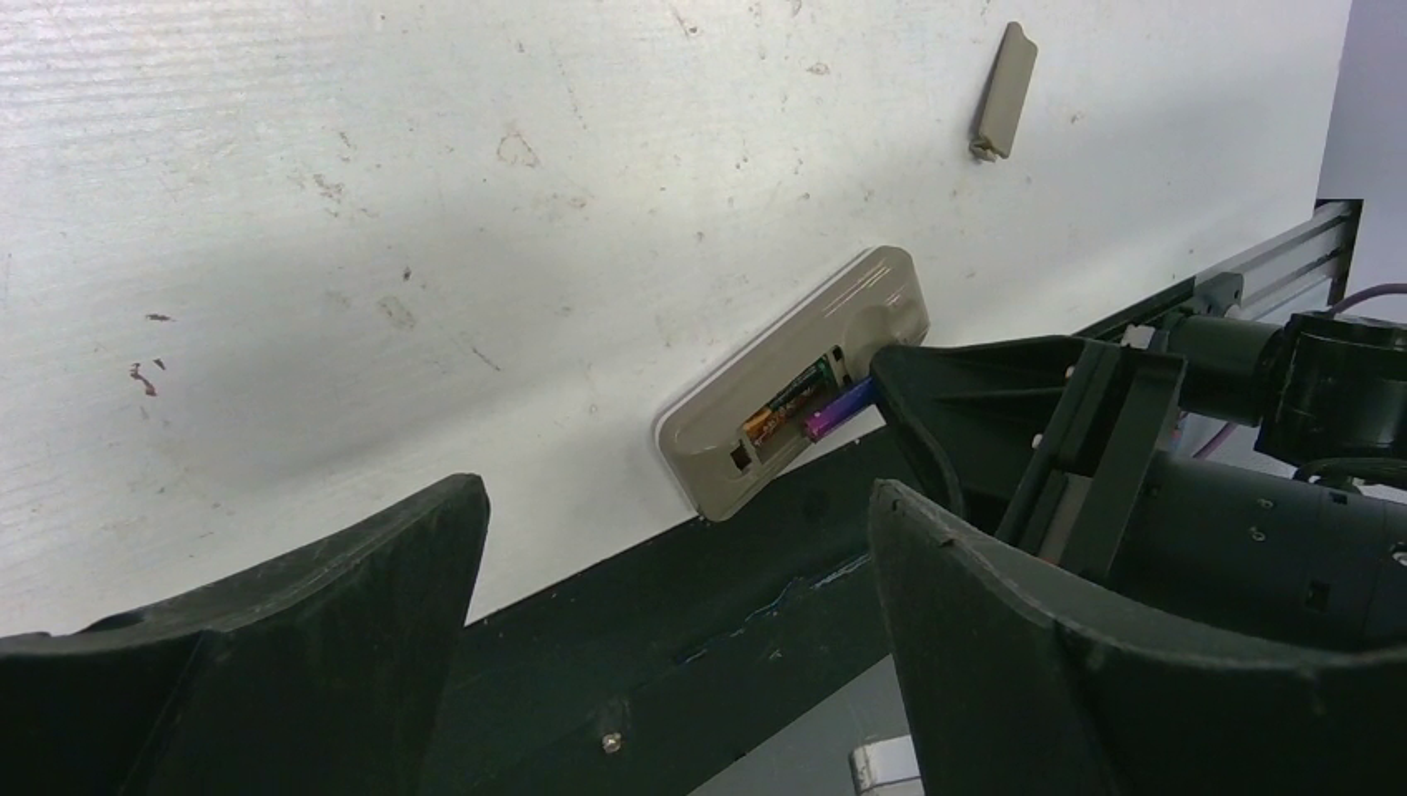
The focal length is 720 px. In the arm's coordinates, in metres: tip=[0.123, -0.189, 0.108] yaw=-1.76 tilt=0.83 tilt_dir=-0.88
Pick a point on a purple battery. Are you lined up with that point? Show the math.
Purple battery: at (856, 397)
Going straight down, the gripper lands at: (503, 386)
Gap right in the image ~ 0.126 m
Gap up in the image ~ -0.014 m
Image right, in the arm's axes = (cos(yaw), sin(yaw)) = (cos(-1.76), sin(-1.76)) = (-0.188, -0.982)
Image up, in the arm's axes = (-sin(yaw), cos(yaw)) = (0.982, -0.188)
Move = gap right * image right + gap up * image up = 0.126 * (-0.188, -0.982) + (-0.014) * (0.982, -0.188) = (-0.037, -0.121) m
New position = tip + move = (0.123, -0.189) + (-0.037, -0.121) = (0.086, -0.310) m
Distance to move = sqrt((-0.037)**2 + (-0.121)**2) = 0.127 m
Lined up (within 0.02 m)? 0.127 >= 0.02, so no
